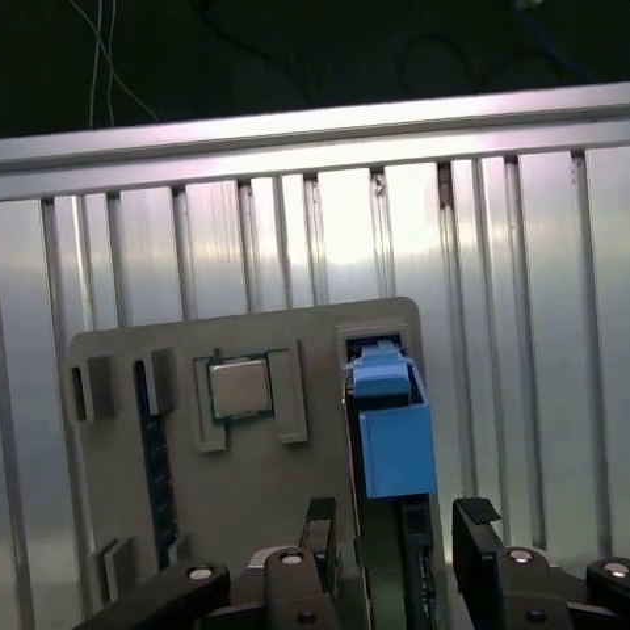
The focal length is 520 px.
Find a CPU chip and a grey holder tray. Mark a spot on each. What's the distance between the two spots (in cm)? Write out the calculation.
CPU chip: at (240, 390), depth ≈ 29.6 cm
Grey holder tray: at (248, 499), depth ≈ 30.6 cm
Gap across the image ≈ 6.6 cm
Depth gap = 30.6 - 29.6 = 1.0 cm
Straight-line distance = sqrt(gap across the image^2 + depth gap^2) = sqrt(6.6^2 + 1.0^2) = 6.7 cm
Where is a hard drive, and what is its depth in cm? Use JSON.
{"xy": [391, 440], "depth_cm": 15.3}
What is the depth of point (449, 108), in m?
0.307
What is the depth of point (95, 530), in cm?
30.9
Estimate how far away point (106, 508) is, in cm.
30.8
